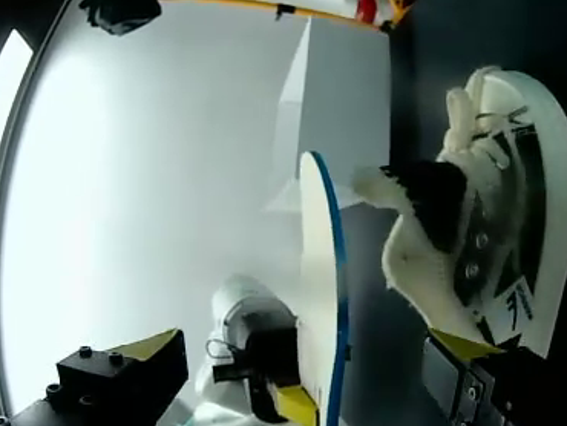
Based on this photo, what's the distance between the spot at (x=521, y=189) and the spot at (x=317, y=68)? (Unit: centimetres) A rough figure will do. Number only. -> 37
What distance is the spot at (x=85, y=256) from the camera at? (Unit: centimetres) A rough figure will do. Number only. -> 151
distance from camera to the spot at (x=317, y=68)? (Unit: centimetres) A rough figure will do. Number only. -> 45
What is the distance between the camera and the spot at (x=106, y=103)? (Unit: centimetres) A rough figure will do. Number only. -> 159
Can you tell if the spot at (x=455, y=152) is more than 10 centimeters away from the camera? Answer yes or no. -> yes
